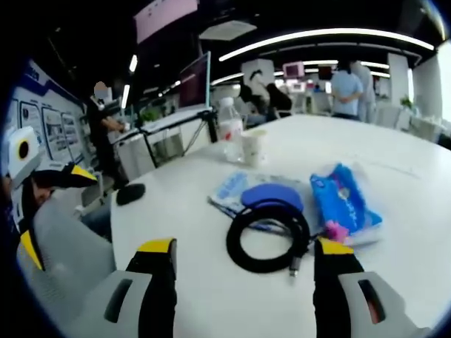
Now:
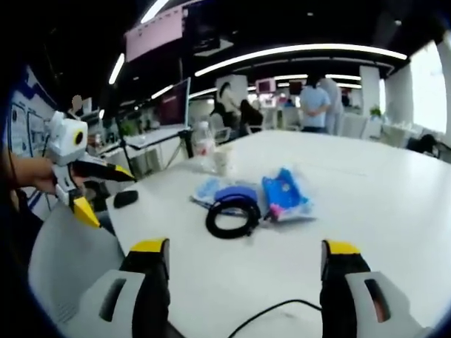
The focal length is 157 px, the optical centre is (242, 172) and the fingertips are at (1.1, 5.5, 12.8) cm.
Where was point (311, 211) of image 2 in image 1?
[380, 230]
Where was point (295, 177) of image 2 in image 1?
[356, 177]
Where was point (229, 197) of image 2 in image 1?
[263, 203]
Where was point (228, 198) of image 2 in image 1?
[262, 204]
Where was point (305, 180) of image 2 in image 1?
[368, 183]
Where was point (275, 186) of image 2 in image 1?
[329, 189]
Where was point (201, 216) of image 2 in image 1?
[222, 228]
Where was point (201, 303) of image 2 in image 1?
out of view
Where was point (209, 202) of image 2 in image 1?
[233, 207]
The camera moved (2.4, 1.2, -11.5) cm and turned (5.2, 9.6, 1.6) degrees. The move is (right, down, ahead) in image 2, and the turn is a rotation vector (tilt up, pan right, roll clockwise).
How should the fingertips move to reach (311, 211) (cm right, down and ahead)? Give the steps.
Same point in image 1: (380, 230)
Lens distortion: too large to triangulate
Estimated depth ≈ 26.9 cm
Right of the camera ≈ 12.9 cm
Down from the camera ≈ 7.5 cm
Offset = (right, down, depth) - fingertips = (12.9, 7.5, 26.9) - (1.1, 5.5, 12.8) = (11.8, 2.0, 14.1) cm
Between the fingers? no
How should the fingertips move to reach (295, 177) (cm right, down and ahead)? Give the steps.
Same point in image 1: (356, 177)
Lens distortion: too large to triangulate
Estimated depth ≈ 33.4 cm
Right of the camera ≈ 11.5 cm
Down from the camera ≈ 1.1 cm
Offset = (right, down, depth) - fingertips = (11.5, 1.1, 33.4) - (1.1, 5.5, 12.8) = (10.4, -4.4, 20.6) cm
Between the fingers? no
